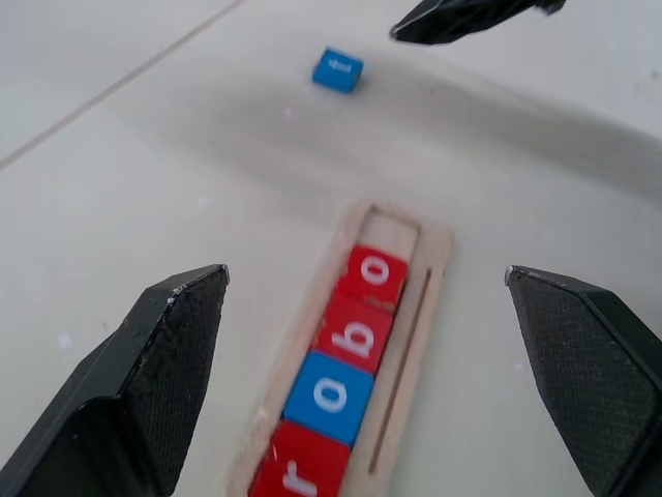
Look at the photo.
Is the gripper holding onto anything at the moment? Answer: No, the gripper's fingers are open and nothing is between their tips.
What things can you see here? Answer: Letter blocks, a wooden tray, a white surface, black gripper fingers, a dark object at the top
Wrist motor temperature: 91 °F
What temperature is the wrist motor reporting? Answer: The wrist motor is reporting 91 °F.
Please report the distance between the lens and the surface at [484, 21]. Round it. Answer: 18 cm.
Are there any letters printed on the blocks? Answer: Yes, the blocks have white letters on them.
